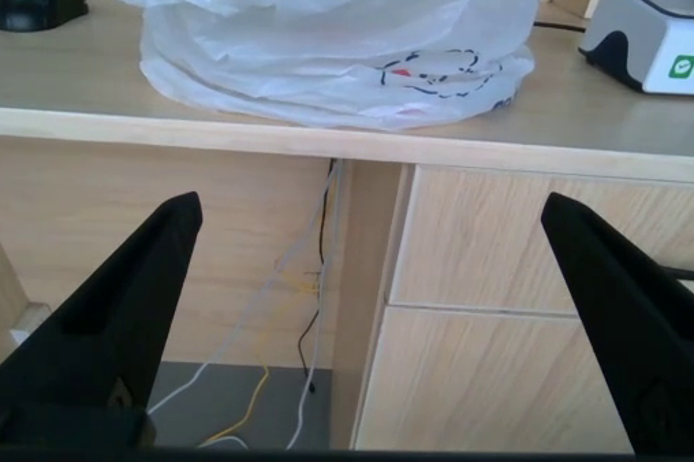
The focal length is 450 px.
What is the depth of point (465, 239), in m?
0.327
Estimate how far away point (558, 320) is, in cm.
38.2
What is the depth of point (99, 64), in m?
0.333
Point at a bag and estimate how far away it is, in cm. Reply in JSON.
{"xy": [331, 32], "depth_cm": 23.0}
